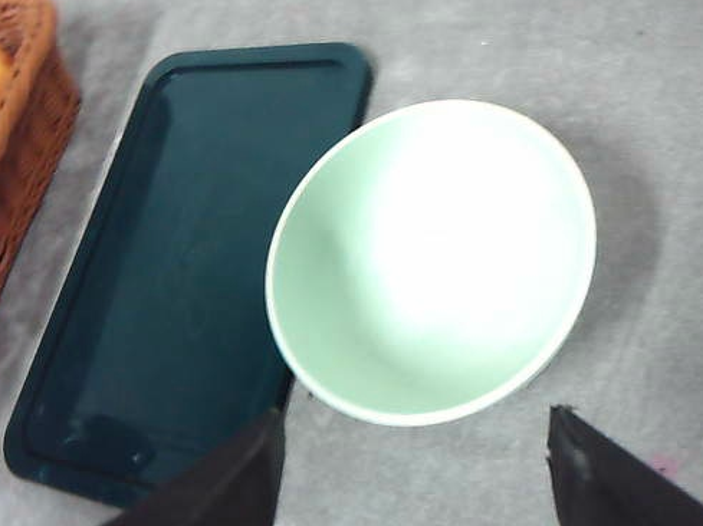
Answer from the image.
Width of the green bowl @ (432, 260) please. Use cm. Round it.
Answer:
roughly 14 cm
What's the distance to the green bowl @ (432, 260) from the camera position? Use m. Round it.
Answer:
roughly 0.32 m
